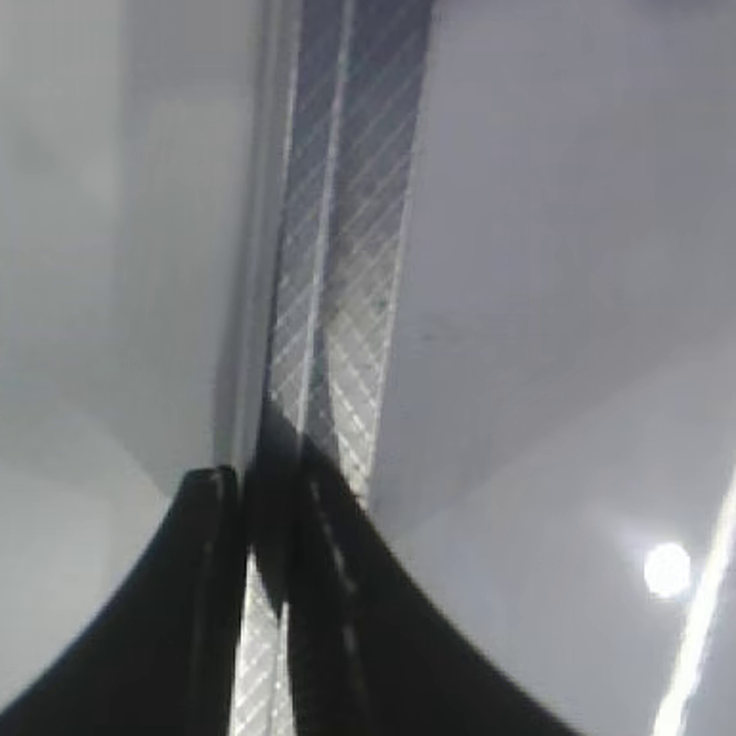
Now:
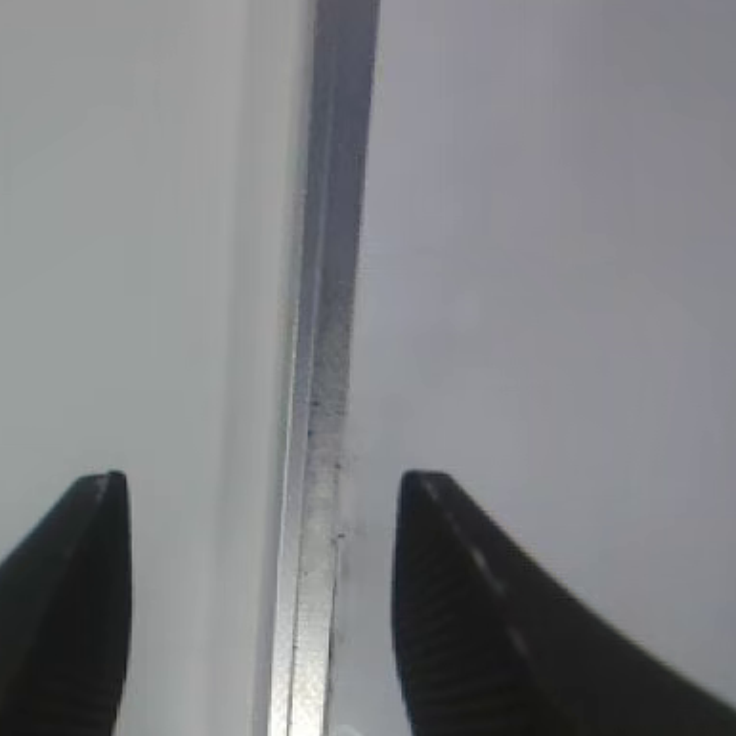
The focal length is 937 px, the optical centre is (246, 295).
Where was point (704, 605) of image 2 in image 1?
out of view
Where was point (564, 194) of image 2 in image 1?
out of view
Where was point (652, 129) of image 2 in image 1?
out of view
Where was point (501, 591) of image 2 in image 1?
on the gripper
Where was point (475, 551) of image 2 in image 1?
on the gripper
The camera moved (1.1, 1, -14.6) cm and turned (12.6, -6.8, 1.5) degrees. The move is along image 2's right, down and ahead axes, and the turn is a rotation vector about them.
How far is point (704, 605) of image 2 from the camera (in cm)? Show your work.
Match in image 1: out of view, so can't triangulate
Depth by eye ≈ 28.5 cm
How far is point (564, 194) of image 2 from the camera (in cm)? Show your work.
Match in image 1: out of view, so can't triangulate
Depth by eye ≈ 26.2 cm
